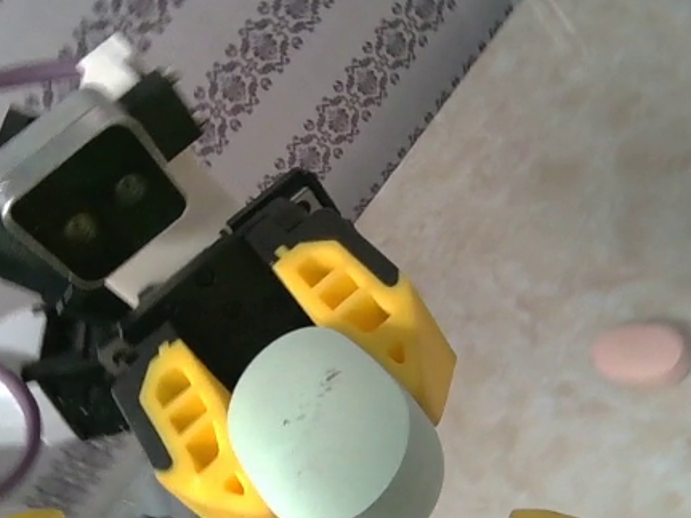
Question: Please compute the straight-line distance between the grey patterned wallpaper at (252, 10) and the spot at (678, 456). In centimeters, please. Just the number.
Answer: 60.2

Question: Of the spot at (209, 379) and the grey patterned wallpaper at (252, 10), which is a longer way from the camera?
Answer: grey patterned wallpaper at (252, 10)

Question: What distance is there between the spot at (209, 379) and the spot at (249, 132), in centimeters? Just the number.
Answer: 62.5

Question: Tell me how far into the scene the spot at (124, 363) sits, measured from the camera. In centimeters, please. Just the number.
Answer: 20.0

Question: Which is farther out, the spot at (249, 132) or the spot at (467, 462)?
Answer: spot at (249, 132)

